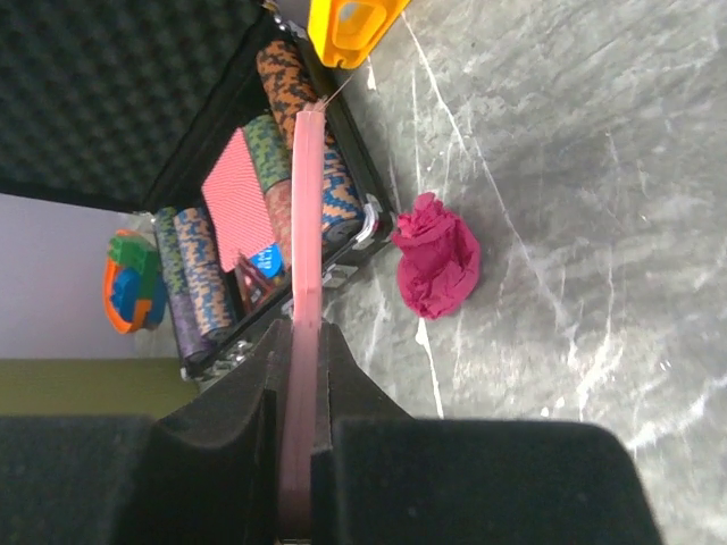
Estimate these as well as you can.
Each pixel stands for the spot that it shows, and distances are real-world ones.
How far is point (364, 226) to point (366, 234)?
Answer:
7 millimeters
At what distance from the camera does point (433, 325) appear?
(A) 330 millimeters
(B) 679 millimeters
Answer:
(A) 330 millimeters
What's the distance to point (638, 190) from the camera position?
(A) 148 millimeters
(B) 251 millimeters
Answer:
(B) 251 millimeters
